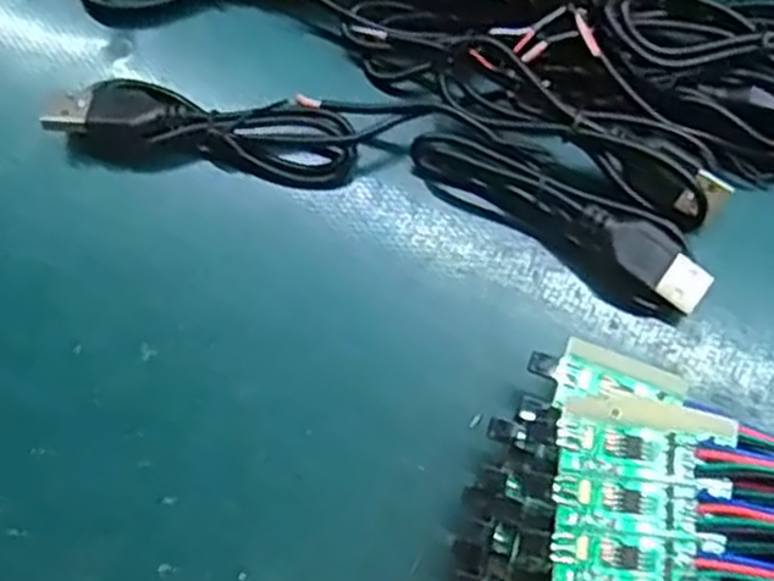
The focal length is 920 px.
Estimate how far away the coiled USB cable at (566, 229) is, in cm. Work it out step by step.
Edge pixels: (415, 141), (704, 298)
Physical size ≈ 8.8 cm
Apparent size = sqrt((704 - 415)^2 + (298 - 141)^2) = 329 px
Distance = focal length * physical size / apparent size = 920 * 8.8 / 329 = 24.6 cm
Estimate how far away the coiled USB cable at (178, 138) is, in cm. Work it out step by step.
Edge pixels: (41, 116), (356, 162)
Physical size ≈ 8.9 cm
Apparent size = sqrt((356 - 41)^2 + (162 - 116)^2) = 318 px
Distance = focal length * physical size / apparent size = 920 * 8.9 / 318 = 25.7 cm
